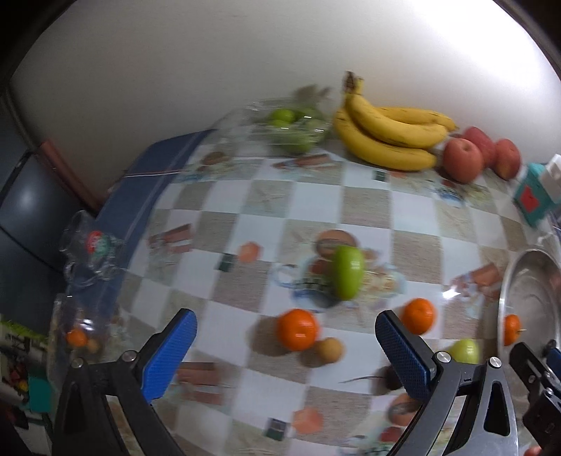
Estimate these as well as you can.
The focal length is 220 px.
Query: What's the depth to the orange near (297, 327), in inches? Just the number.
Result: 7.0
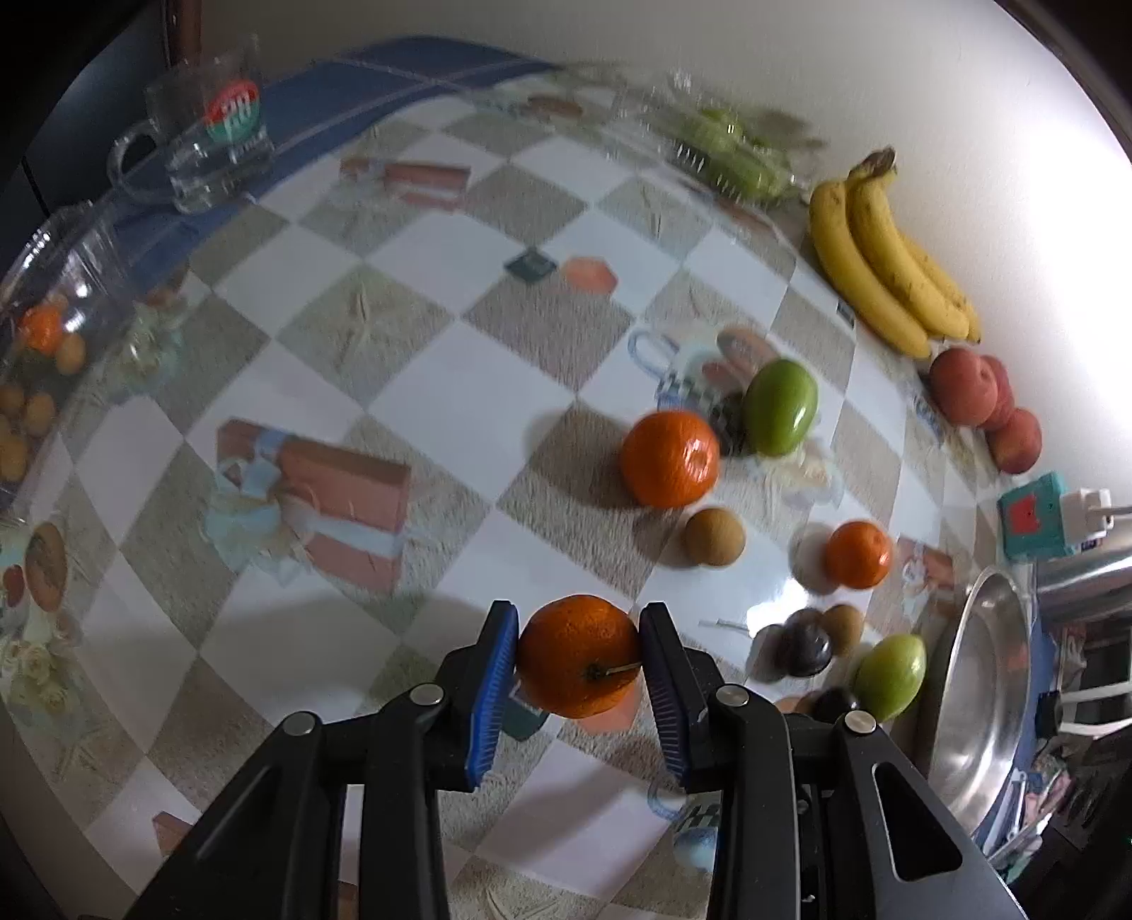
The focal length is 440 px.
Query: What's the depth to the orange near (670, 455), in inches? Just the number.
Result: 6.0
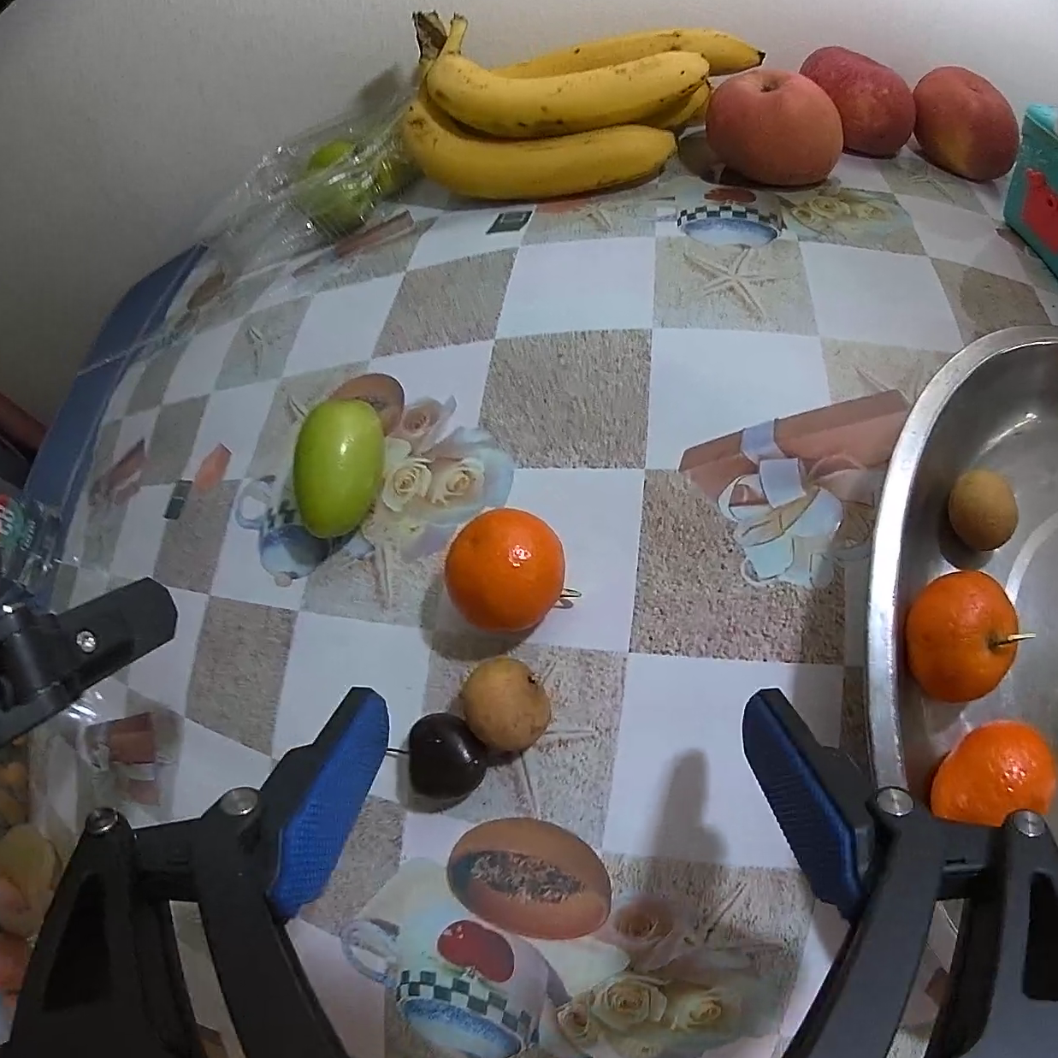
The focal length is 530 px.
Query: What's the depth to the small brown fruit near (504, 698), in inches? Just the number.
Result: 5.5
